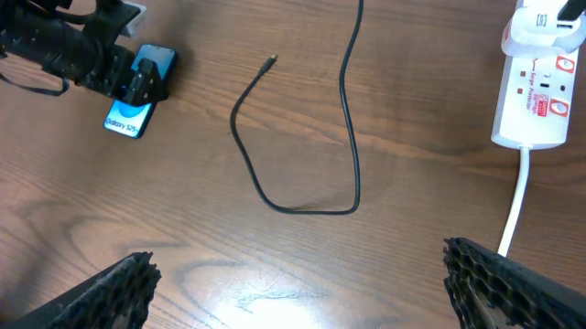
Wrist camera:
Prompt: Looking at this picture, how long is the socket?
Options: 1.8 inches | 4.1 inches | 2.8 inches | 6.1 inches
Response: 4.1 inches

